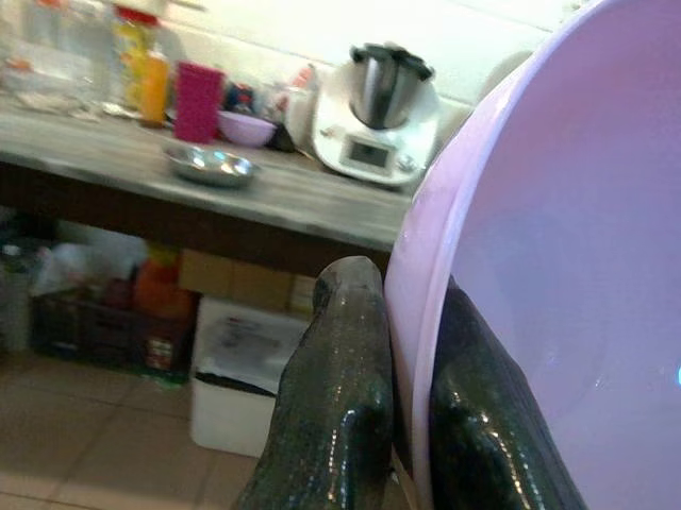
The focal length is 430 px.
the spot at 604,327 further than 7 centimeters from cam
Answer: yes
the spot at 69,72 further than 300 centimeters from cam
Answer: no
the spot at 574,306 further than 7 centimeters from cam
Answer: yes
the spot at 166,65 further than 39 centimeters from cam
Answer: yes
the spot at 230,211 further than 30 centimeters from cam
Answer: yes
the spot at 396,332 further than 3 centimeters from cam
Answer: yes
